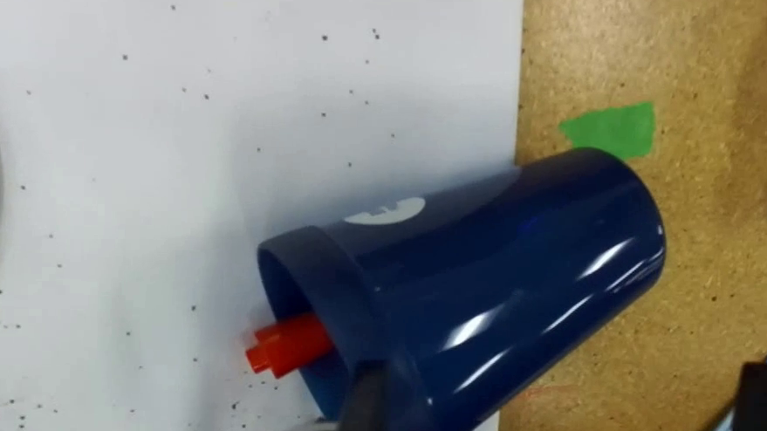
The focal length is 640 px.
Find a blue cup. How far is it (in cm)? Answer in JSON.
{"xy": [482, 275], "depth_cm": 17.8}
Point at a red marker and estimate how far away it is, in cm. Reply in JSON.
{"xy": [290, 344], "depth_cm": 19.9}
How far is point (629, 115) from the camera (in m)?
0.263
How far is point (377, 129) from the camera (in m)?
0.219
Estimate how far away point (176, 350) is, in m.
0.214
